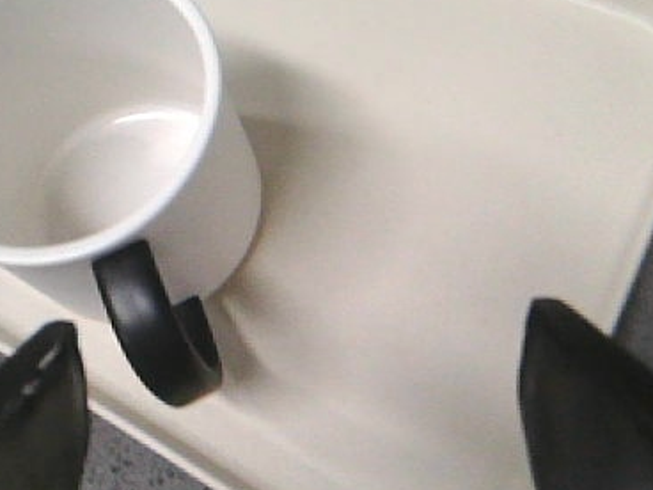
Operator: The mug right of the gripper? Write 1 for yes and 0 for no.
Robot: 0
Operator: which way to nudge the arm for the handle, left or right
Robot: My answer: left.
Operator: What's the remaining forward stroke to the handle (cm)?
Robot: 9.7 cm forward.
